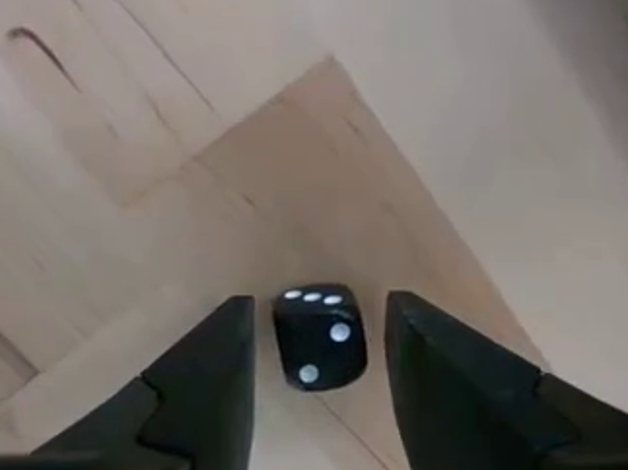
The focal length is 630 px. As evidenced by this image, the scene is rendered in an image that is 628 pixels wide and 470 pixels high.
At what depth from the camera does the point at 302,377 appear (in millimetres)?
102

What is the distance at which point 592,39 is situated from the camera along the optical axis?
111 millimetres

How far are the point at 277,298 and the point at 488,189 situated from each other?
4.3 centimetres

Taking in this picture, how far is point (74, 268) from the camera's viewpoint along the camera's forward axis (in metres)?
0.110

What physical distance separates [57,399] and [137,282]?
0.028m

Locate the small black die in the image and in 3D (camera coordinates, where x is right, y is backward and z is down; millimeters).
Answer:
[317,338], at (0, -101, 16)

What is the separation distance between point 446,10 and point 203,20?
0.041 metres

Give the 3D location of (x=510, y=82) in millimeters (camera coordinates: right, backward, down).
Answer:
(34, -111, -27)

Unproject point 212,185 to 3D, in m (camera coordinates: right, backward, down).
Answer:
(-0.018, -0.109, -0.009)

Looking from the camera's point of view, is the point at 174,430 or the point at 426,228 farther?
the point at 426,228

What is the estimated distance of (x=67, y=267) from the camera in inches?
4.31

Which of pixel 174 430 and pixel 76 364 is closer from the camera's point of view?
pixel 174 430

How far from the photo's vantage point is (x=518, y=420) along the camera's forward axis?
67 mm

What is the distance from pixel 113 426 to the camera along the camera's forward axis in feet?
0.203

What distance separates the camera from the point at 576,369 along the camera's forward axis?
0.126 meters

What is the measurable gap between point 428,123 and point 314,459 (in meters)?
0.068

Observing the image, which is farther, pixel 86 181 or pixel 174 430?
pixel 86 181

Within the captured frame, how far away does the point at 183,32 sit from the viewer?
0.336 feet
